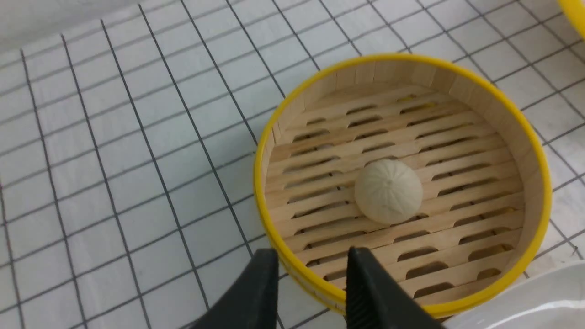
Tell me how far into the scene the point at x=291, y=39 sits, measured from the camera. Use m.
0.479 m
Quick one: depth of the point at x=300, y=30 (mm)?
487 mm
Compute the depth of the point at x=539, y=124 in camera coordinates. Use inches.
16.0 in
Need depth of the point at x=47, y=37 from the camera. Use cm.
49.1 cm
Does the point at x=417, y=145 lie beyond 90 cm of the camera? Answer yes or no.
no
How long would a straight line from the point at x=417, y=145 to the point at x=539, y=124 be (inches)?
5.4 in
